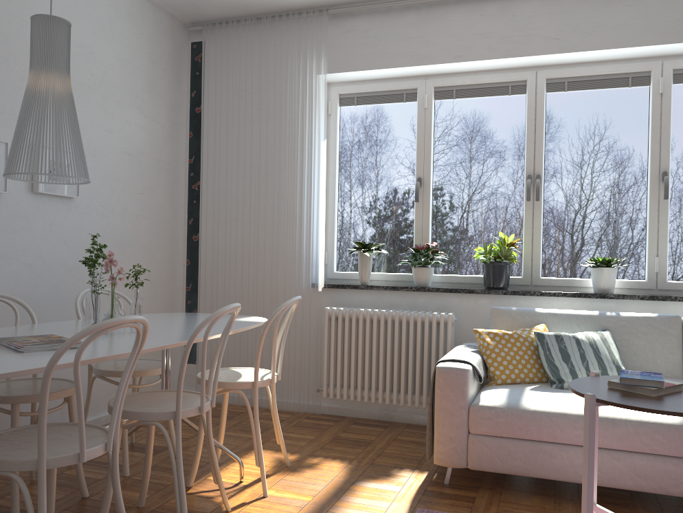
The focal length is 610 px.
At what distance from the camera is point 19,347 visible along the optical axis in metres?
2.00

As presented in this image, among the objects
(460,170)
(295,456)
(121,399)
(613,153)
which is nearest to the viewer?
(121,399)

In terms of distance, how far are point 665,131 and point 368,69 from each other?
6.50 ft

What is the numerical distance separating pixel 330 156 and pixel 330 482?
8.13 ft

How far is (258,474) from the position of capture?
3097mm

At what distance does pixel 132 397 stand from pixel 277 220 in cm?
214

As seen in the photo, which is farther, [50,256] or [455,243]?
[455,243]

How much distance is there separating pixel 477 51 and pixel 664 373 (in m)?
2.29

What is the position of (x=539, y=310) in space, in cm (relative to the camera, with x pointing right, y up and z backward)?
(117, -32, -361)

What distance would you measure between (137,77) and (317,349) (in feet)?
7.45

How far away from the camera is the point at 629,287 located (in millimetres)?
3931

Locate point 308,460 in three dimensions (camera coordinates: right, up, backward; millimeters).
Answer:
(-183, -1120, -3332)

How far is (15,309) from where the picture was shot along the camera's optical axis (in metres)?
2.87

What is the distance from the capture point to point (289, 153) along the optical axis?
173 inches

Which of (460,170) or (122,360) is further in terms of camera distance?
(460,170)

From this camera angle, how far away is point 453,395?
294cm

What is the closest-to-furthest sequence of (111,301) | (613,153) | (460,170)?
(111,301), (613,153), (460,170)

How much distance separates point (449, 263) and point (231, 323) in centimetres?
220

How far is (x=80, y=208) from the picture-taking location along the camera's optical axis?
12.3 ft

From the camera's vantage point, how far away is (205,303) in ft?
15.2

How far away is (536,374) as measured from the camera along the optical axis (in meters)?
3.26

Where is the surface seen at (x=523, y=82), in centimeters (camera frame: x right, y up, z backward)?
(125, 119, -419)

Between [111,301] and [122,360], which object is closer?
[111,301]
